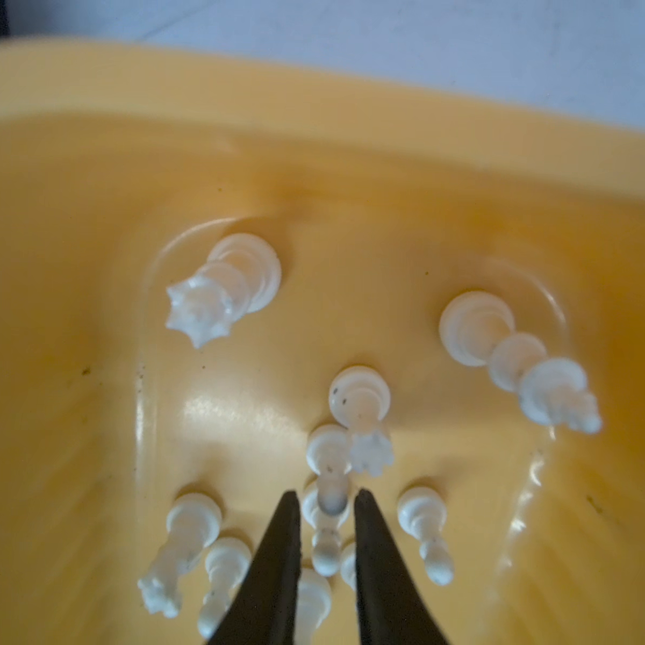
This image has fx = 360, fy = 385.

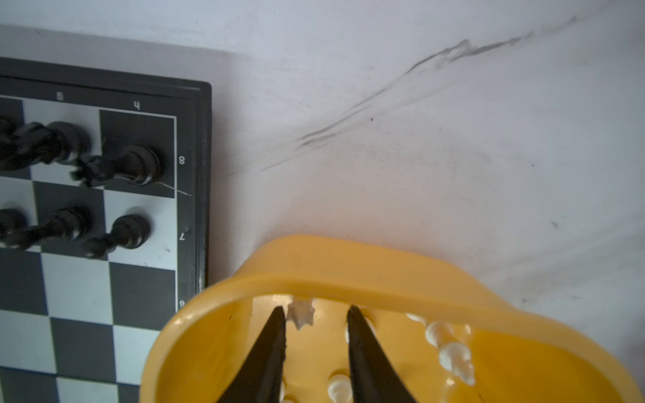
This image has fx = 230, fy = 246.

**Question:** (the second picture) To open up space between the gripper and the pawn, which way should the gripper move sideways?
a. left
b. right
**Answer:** b

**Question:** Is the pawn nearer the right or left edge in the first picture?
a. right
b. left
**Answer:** a

